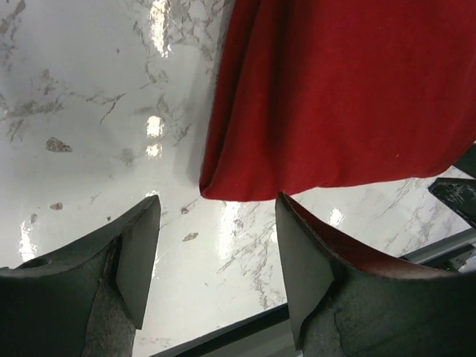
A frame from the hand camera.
Question: how far from the red cloth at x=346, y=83 are the gripper tips right now
Measure in cm. Tell me briefly.
Answer: Something like 8.8 centimetres.

